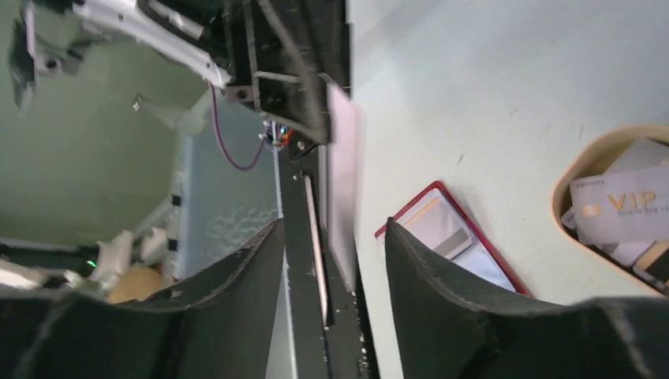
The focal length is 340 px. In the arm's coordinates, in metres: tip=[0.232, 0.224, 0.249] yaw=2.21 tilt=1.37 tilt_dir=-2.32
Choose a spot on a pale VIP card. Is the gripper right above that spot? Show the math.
Pale VIP card: pixel (621, 200)
Going straight down, the gripper lands at: (507, 283)
Error right in the image ≈ 0.099 m
Error up in the image ≈ 0.048 m
Image right, in the arm's axes = (cos(yaw), sin(yaw)) = (cos(2.21), sin(2.21)) = (-0.597, 0.803)
Image up, in the arm's axes = (-sin(yaw), cos(yaw)) = (-0.803, -0.597)
Move = error right · image right + error up · image up = 0.099 · (-0.597, 0.803) + 0.048 · (-0.803, -0.597) = (-0.098, 0.051) m
Target = tip + move = (0.232, 0.224) + (-0.098, 0.051) = (0.134, 0.275) m
Distance to move = √((-0.098)² + 0.051²) = 0.110 m
Lined up (within 0.02 m)? 0.110 ≥ 0.02, so no
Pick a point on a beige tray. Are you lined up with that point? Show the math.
Beige tray: pixel (603, 151)
Going straight down, the gripper lands at: (507, 283)
Error right in the image ≈ 0.099 m
Error up in the image ≈ 0.088 m
Image right, in the arm's axes = (cos(yaw), sin(yaw)) = (cos(2.21), sin(2.21)) = (-0.597, 0.803)
Image up, in the arm's axes = (-sin(yaw), cos(yaw)) = (-0.803, -0.597)
Move = error right · image right + error up · image up = 0.099 · (-0.597, 0.803) + 0.088 · (-0.803, -0.597) = (-0.130, 0.027) m
Target = tip + move = (0.232, 0.224) + (-0.130, 0.027) = (0.102, 0.251) m
Distance to move = √((-0.130)² + 0.027²) = 0.133 m
Lined up (within 0.02 m)? 0.133 ≥ 0.02, so no
